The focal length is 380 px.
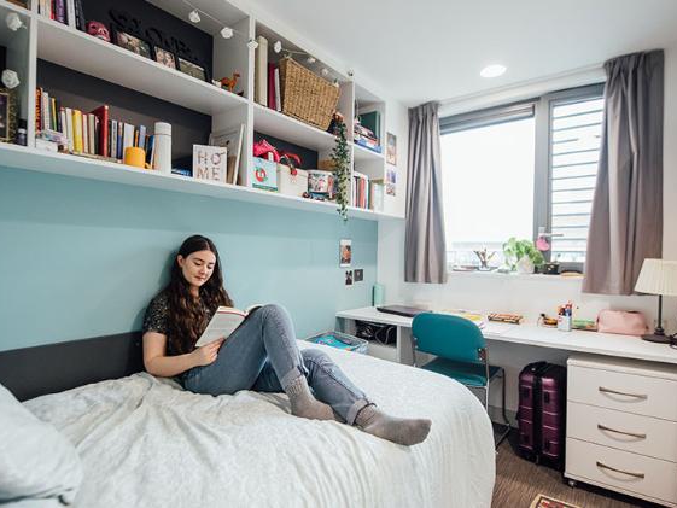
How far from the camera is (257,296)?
2.23 metres

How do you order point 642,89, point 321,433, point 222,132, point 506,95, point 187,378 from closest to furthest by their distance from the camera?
point 321,433 < point 187,378 < point 222,132 < point 642,89 < point 506,95

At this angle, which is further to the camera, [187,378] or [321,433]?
[187,378]

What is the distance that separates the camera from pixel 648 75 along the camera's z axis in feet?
7.92

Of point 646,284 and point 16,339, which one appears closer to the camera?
point 16,339

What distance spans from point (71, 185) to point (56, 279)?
38 centimetres

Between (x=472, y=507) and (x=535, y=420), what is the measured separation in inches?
41.1

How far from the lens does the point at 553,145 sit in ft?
9.30

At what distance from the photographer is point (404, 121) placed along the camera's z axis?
3.21m

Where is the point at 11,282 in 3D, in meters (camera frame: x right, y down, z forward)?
(-1.18, 0.10, 1.27)

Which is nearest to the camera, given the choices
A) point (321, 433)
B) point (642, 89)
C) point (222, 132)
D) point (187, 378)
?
point (321, 433)

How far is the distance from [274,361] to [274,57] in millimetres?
1791

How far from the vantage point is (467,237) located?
3.18 m

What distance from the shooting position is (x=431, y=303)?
10.3 ft

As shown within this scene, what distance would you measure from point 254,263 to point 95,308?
2.91 ft

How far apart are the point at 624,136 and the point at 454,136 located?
1132 mm

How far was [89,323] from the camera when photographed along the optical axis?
1483 mm

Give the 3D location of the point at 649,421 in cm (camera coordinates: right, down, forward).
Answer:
(147, 80, 195)

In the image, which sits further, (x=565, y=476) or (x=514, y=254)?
(x=514, y=254)

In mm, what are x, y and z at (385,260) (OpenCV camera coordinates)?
(390, 52, 3329)

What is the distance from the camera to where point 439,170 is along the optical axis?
307 centimetres

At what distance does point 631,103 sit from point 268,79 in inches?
84.0

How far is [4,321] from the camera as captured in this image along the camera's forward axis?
49.4 inches
